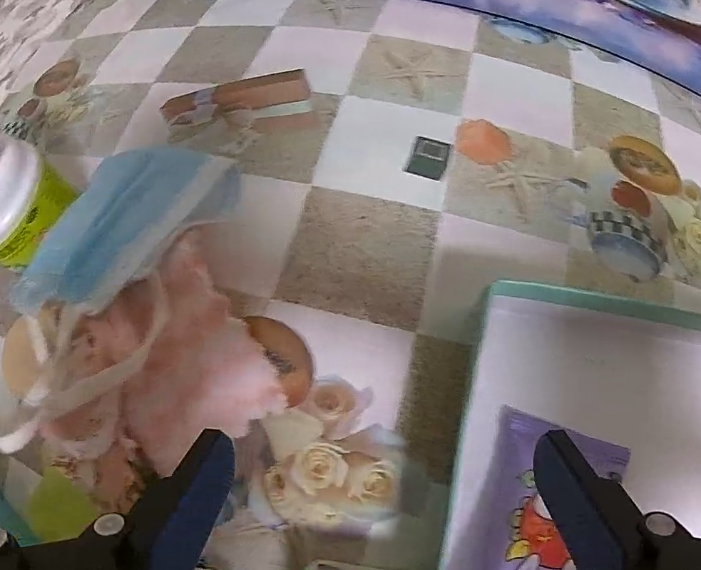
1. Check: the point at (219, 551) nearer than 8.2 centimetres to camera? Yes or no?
No.
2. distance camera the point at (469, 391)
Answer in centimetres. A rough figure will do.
Maybe 16 centimetres.
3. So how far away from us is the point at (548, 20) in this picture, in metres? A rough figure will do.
Estimated at 0.25 metres.
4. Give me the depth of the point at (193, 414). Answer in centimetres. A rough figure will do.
Depth: 16 centimetres.
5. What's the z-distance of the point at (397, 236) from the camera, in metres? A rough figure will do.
Roughly 0.20 metres.
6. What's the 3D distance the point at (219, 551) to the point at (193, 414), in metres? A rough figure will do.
Approximately 0.07 metres.
